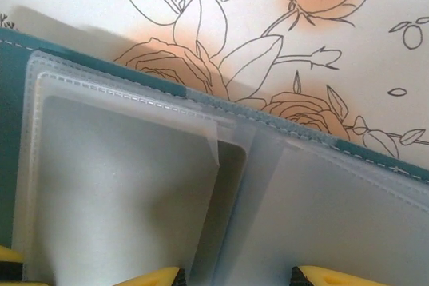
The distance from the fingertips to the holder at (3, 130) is 85 millimeters.
